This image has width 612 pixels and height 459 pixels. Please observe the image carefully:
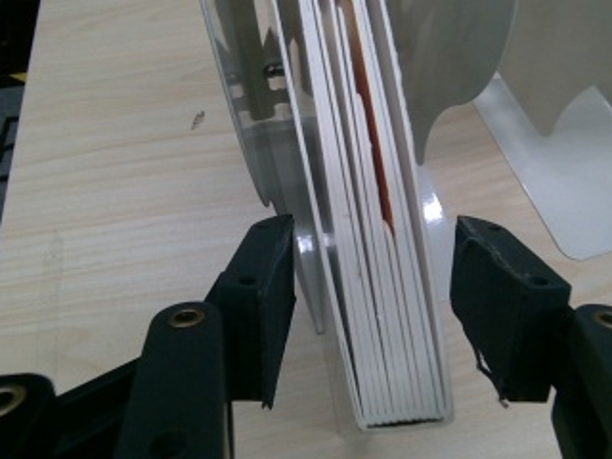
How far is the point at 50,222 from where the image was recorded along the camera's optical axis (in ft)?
0.79

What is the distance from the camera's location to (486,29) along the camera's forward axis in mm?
126

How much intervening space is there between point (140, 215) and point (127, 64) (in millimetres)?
125

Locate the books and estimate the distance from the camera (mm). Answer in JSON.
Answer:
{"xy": [385, 278], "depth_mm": 115}

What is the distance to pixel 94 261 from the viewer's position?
228 mm

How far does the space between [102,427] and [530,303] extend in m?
0.07

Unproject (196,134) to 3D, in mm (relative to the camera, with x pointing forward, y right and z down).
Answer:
(264, -67, -59)

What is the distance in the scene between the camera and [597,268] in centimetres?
20.6

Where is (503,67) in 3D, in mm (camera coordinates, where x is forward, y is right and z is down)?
(242, 120, -98)

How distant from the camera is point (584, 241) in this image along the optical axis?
0.21 metres

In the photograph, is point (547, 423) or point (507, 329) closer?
point (507, 329)

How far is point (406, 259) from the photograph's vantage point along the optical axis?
0.12m

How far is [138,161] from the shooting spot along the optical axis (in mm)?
257

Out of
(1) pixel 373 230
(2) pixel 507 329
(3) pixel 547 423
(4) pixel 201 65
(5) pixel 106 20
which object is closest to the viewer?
(2) pixel 507 329

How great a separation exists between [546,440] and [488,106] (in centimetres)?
19.5

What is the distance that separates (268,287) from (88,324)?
170mm

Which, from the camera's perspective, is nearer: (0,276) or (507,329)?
(507,329)

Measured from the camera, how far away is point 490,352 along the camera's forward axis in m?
0.09
